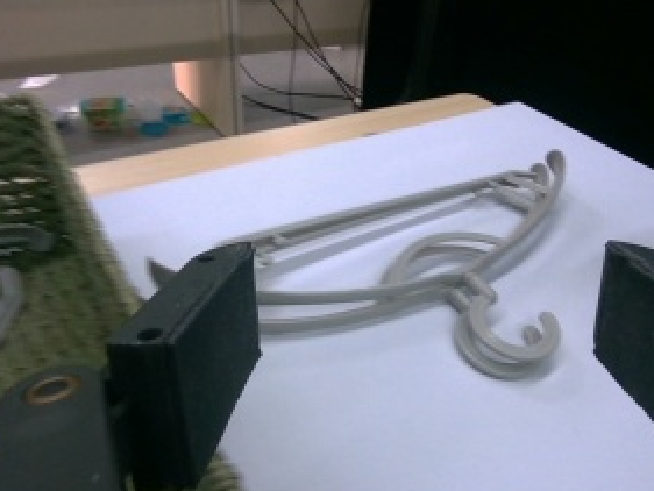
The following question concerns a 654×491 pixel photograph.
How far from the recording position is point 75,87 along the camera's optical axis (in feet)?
7.202

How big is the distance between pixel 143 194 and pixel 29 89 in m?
2.075

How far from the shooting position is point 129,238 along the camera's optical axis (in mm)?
428

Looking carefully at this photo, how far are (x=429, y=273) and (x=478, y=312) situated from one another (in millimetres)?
70

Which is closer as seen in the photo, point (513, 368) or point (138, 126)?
point (513, 368)

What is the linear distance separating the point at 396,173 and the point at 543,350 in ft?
0.869

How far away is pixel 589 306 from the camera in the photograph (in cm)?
38.7

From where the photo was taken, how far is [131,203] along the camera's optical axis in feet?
1.527

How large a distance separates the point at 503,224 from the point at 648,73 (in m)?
0.772

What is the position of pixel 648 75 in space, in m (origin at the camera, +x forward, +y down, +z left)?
(0.961, -0.352, -0.663)

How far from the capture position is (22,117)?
35.1 centimetres

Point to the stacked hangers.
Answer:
(408,273)

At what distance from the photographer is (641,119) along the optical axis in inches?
39.34

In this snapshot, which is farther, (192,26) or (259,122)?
(259,122)

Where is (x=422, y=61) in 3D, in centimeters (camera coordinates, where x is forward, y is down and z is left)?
(147.9, -55.1, -28.7)

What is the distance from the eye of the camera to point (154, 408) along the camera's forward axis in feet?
0.233

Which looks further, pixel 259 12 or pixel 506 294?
pixel 259 12

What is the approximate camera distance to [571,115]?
3.760 feet
